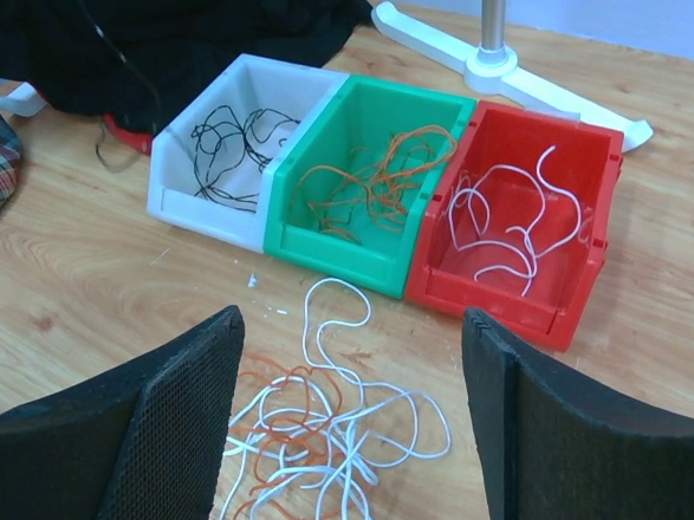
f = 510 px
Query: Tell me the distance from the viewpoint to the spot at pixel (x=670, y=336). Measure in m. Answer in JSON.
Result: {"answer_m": 0.363}
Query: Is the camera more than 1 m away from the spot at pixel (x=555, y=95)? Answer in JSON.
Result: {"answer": false}
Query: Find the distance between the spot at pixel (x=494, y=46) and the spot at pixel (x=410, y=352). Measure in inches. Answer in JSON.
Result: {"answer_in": 13.6}
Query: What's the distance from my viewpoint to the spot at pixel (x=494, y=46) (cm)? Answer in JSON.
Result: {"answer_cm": 52.5}
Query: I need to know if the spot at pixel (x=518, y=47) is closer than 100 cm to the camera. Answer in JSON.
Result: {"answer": true}
